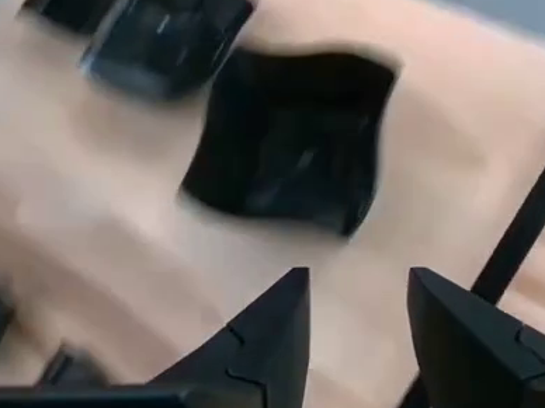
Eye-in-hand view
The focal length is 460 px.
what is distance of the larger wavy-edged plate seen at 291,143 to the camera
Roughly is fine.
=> 22 cm or so.
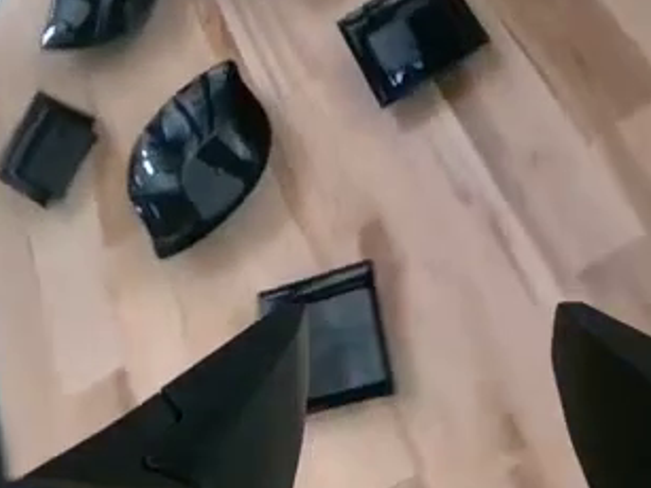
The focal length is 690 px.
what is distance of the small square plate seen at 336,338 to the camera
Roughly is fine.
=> 33 cm or so.
